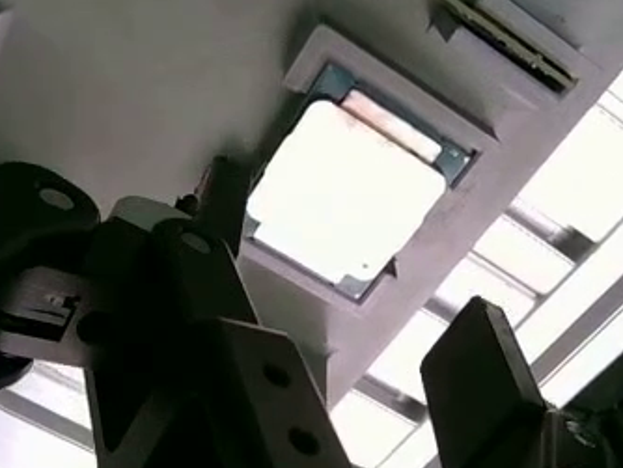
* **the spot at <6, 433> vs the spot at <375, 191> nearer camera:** The spot at <375, 191>
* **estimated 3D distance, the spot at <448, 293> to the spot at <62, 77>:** 0.132 metres
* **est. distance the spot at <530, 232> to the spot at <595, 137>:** 0.033 metres
